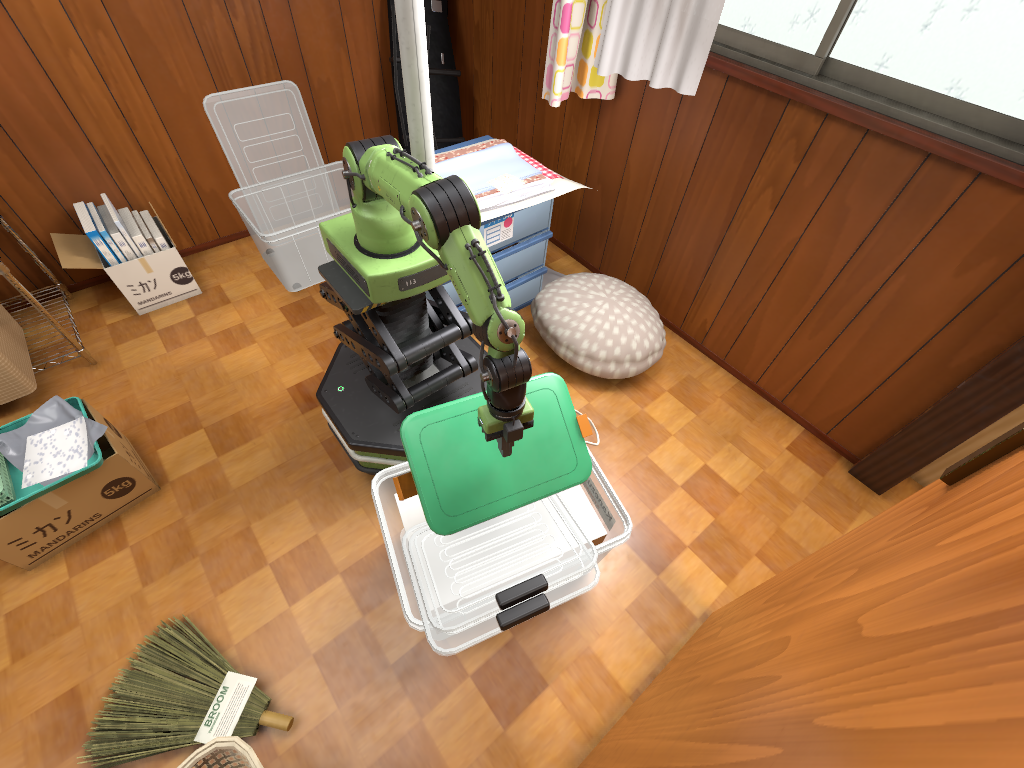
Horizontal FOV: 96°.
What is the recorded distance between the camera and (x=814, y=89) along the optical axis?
1.226 meters

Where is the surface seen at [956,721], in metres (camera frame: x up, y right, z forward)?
(-0.200, 0.263, 0.273)

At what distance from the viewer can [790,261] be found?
4.824 feet

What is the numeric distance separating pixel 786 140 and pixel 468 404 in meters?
1.198

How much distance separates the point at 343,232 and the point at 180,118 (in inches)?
53.69

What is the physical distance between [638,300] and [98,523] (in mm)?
1852

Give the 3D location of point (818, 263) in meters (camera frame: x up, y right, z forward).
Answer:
(0.368, 0.935, 1.408)

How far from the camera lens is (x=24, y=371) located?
149.6 centimetres

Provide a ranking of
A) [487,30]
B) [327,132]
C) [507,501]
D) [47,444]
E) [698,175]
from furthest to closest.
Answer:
[327,132]
[487,30]
[698,175]
[47,444]
[507,501]

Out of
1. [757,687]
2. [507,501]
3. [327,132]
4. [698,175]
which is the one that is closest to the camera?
[757,687]

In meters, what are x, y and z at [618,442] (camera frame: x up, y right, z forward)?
(-0.206, 0.375, 1.623)

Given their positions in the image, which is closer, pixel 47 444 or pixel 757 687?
pixel 757 687

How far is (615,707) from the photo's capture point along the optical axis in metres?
1.140

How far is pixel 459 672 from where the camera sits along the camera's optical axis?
1167mm

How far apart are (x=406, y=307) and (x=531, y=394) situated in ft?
1.314

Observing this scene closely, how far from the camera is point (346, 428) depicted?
1309 mm

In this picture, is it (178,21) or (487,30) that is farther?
(487,30)

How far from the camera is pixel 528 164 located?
63.94 inches

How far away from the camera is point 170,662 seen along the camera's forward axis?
1.124m

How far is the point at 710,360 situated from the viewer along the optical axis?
1.897 meters

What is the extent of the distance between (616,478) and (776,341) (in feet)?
2.491

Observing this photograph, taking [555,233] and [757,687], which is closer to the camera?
[757,687]

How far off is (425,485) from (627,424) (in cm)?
94.9
